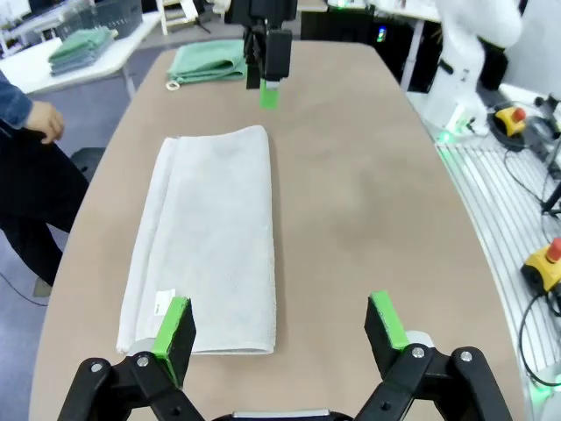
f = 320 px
Operator: need distance point <286, 373> to point <448, 208>
I need it in cm. Round it.
Robot: 33
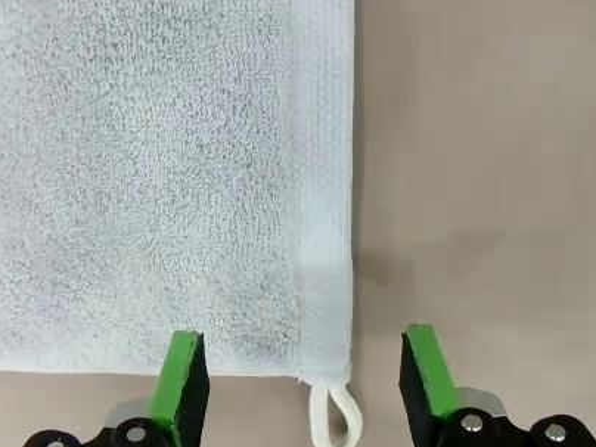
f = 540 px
Operator: need distance point <424, 174> to point <528, 14>
I need it in cm. Round it.
Robot: 6
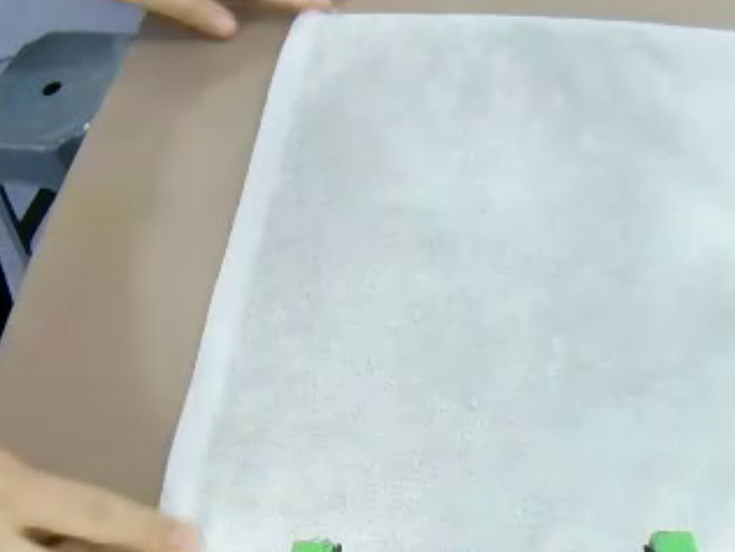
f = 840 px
Operator: need distance point <364, 117> to point <722, 387>
I need it in cm. Round it.
Robot: 25
